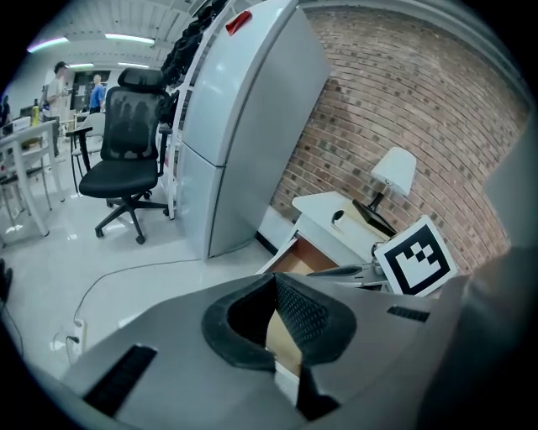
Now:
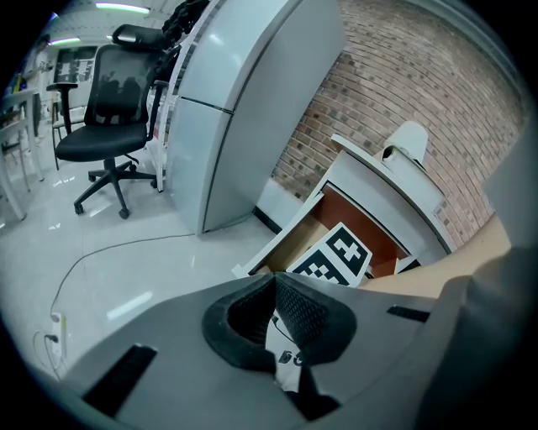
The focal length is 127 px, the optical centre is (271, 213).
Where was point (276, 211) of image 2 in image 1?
[275, 236]
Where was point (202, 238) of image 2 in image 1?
[207, 263]
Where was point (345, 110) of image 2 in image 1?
[333, 140]
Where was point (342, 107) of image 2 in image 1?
[331, 137]
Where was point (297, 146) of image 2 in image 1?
[291, 177]
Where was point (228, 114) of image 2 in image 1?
[221, 168]
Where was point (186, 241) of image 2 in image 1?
[194, 265]
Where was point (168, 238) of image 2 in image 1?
[179, 262]
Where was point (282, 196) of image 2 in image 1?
[280, 223]
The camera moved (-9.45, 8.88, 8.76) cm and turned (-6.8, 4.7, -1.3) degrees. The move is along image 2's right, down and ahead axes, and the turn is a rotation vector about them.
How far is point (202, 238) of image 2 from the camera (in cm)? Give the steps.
Match in image 1: (207, 263)
Lens distortion: too large to triangulate
Depth ≈ 71.9 cm
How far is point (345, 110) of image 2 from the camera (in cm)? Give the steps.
Match in image 1: (333, 140)
Lens distortion: too large to triangulate
Depth ≈ 58.7 cm
